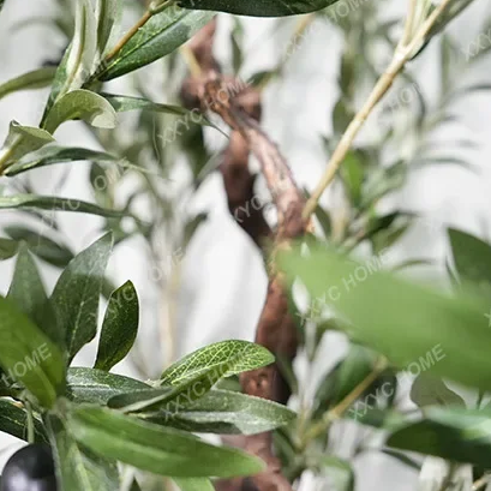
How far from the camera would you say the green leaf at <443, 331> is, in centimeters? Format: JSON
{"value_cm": 20.0}
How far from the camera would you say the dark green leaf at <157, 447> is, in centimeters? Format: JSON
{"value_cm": 25.5}
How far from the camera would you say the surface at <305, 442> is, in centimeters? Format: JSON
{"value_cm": 53.8}
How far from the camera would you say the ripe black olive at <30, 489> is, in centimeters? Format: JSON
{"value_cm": 27.8}
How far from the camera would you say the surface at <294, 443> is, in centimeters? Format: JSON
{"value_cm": 54.9}
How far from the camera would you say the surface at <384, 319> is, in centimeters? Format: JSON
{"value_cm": 19.9}
